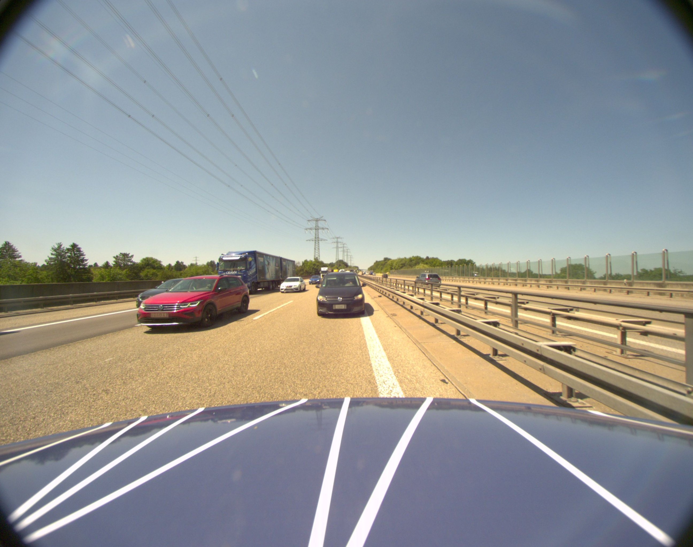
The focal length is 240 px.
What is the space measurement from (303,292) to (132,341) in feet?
52.6

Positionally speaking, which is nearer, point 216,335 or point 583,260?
point 216,335

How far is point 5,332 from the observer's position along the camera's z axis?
8.31m

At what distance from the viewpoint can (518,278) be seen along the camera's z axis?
34.5m

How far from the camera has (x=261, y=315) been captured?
10377mm

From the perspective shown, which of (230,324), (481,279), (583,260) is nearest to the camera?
(230,324)

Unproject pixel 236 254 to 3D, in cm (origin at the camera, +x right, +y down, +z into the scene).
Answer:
(-936, -185, 2048)

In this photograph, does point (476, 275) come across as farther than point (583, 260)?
Yes

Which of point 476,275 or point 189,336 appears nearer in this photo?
point 189,336

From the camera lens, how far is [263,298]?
17.7 metres

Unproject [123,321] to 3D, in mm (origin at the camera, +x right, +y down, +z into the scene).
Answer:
(-8938, 1814, 9683)

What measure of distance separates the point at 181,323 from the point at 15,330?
24.8ft

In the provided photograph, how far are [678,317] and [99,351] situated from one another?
1959 centimetres

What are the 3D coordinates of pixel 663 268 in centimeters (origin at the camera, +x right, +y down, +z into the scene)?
(2402, -58, 1851)

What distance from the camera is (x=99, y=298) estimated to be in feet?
49.8

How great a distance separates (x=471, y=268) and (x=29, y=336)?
5355 centimetres

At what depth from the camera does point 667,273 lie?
1847cm

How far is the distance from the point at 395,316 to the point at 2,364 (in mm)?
9556

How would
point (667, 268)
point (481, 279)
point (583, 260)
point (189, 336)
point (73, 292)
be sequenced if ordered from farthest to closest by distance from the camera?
point (481, 279), point (583, 260), point (667, 268), point (73, 292), point (189, 336)

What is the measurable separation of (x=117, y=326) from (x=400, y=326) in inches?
390

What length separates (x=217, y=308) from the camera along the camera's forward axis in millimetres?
8028

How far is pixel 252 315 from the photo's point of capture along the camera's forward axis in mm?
10299

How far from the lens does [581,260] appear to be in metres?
25.3
